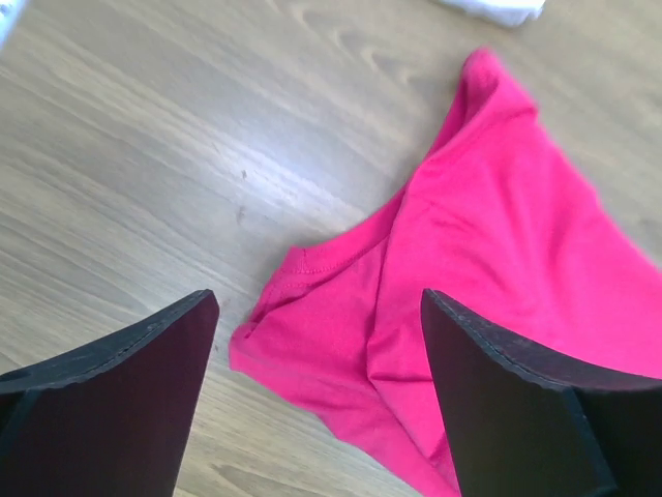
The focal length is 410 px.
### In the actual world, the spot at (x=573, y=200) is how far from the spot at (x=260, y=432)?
Around 10.1 inches

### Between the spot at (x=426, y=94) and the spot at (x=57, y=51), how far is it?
Around 8.9 inches

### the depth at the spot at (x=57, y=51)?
Around 9.4 inches

